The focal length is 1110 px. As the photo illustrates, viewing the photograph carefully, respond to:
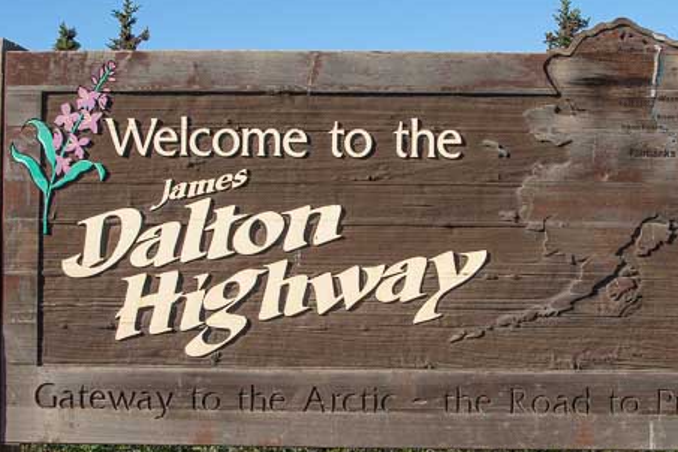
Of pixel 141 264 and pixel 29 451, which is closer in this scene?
pixel 141 264

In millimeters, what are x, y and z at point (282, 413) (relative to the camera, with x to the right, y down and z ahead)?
(-236, 786, 4658)

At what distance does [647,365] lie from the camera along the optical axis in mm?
4527

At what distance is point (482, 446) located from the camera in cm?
454

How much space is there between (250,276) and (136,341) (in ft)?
1.83

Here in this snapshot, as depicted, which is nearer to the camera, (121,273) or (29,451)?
(121,273)

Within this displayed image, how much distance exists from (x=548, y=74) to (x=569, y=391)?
1.35 meters

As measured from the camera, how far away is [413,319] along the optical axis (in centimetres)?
467

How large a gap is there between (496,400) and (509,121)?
119 centimetres

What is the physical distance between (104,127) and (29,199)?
44cm

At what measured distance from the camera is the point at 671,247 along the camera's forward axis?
4585mm

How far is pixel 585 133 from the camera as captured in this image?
4.68m

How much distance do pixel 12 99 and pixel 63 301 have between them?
0.89 metres

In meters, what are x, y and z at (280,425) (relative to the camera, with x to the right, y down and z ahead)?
(-0.24, 0.83, 4.64)

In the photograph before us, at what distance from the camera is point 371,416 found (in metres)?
4.62

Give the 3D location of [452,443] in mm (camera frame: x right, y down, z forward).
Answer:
(470, 902, 4546)

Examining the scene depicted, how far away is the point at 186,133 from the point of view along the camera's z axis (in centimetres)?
489

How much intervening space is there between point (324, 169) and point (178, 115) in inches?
26.2

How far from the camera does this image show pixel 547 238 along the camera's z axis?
183 inches

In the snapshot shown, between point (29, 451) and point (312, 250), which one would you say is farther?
point (29, 451)

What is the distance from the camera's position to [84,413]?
15.6 ft
